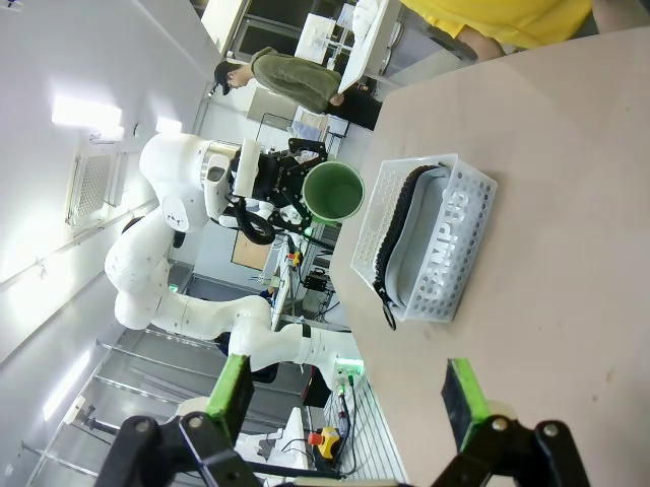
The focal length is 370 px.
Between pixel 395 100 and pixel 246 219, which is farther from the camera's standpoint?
pixel 395 100

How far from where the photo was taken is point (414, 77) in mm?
2882

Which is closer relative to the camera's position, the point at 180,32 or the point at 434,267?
the point at 434,267

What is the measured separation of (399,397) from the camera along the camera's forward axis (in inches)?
20.56

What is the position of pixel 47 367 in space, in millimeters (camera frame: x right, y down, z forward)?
(-2127, 895, 2132)

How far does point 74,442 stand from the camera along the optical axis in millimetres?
1868

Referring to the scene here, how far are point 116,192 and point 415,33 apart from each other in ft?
10.261

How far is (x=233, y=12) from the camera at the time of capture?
400.3cm

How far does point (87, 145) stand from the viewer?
218.5 cm

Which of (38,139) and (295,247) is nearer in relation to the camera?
(38,139)

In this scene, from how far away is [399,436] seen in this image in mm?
484

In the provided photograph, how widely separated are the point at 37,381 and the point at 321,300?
224.8cm

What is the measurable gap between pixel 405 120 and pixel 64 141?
2.181 metres

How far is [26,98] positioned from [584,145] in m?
2.264

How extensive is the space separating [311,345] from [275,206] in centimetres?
54.1

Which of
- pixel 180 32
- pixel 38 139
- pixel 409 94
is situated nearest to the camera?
pixel 409 94

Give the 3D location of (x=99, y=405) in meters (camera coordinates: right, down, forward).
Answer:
(-1.845, 1.260, 2.409)

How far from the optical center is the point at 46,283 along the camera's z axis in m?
2.026

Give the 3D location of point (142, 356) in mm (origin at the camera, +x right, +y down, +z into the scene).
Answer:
(-1720, 996, 3068)

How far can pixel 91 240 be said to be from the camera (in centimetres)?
263.3

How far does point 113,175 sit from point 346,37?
2931 mm

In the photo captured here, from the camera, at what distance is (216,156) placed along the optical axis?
51.9 centimetres

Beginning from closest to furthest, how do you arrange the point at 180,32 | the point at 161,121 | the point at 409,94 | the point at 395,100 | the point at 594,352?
the point at 594,352
the point at 409,94
the point at 395,100
the point at 180,32
the point at 161,121
